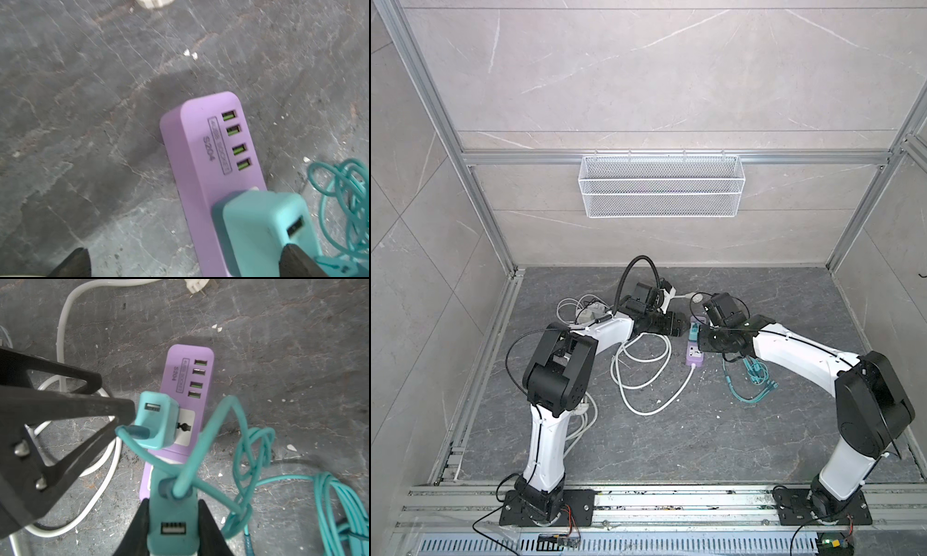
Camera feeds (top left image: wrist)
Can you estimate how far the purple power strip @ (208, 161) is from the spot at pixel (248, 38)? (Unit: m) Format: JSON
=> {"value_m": 0.136}
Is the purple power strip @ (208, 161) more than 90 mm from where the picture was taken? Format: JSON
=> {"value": true}
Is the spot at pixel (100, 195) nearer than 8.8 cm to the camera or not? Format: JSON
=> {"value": false}
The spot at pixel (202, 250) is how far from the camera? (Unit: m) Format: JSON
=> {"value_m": 0.156}
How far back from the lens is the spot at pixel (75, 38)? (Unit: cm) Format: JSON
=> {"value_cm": 14.6}
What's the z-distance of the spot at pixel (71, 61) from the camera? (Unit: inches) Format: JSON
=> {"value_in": 5.6}
